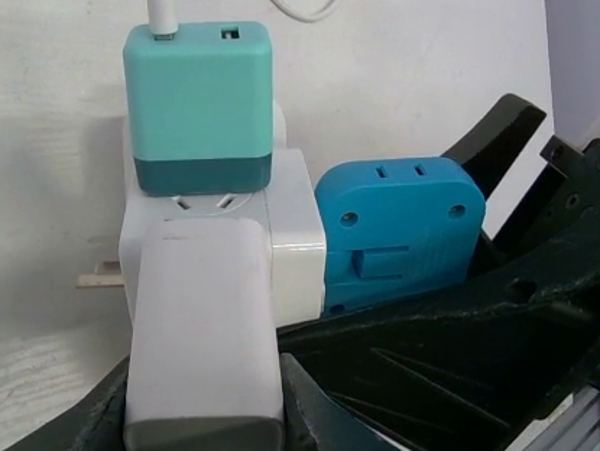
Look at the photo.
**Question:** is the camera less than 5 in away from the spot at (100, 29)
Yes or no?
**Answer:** No

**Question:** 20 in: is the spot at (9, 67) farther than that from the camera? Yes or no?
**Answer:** No

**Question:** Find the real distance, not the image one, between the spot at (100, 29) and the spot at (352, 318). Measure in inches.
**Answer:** 6.4 in

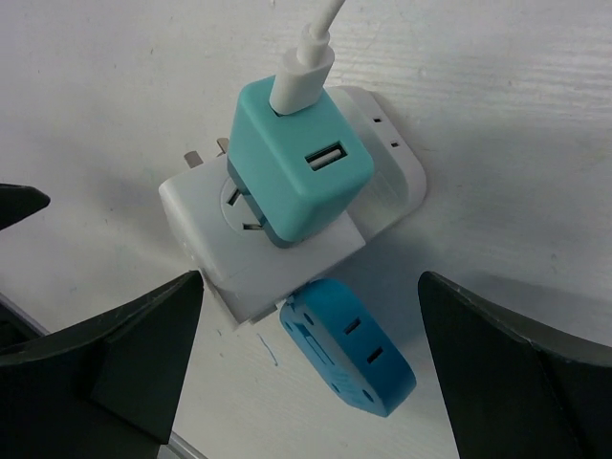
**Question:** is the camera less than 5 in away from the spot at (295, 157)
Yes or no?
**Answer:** Yes

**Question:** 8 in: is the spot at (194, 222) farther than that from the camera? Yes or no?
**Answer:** No

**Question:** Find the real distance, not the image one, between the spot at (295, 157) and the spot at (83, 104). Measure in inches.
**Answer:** 11.0 in

